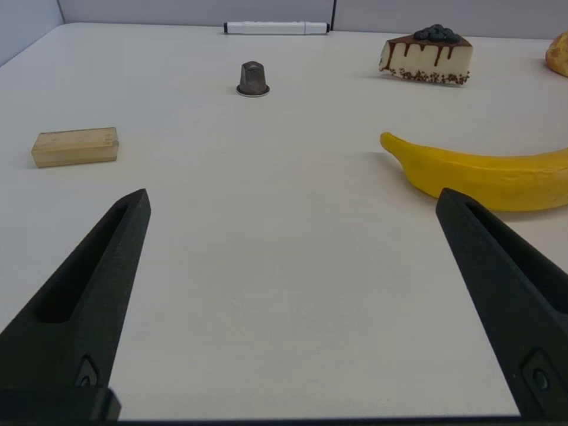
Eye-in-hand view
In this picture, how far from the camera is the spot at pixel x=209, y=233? Approx. 24.4 centimetres
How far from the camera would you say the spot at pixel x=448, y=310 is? Approx. 20.9 centimetres
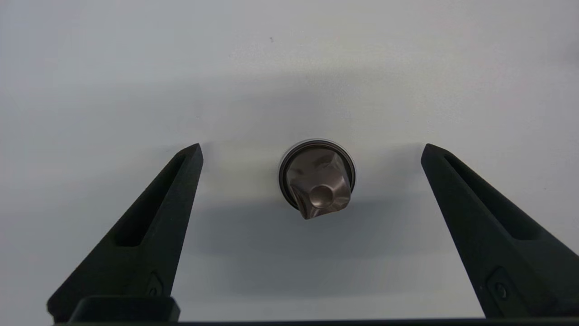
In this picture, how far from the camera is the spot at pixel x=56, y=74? Approx. 12.6 centimetres
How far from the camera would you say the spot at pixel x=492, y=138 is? Approx. 13.4 centimetres
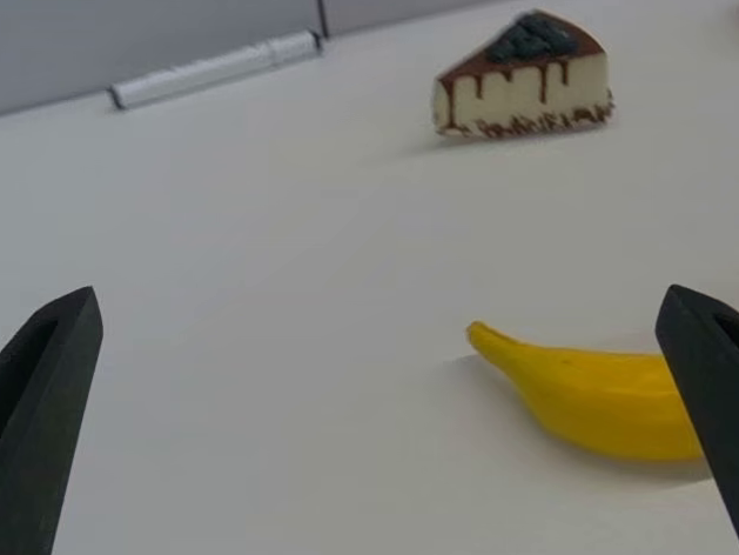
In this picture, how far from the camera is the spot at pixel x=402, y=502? Approx. 27.4 centimetres
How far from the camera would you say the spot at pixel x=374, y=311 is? Approx. 35.3 centimetres
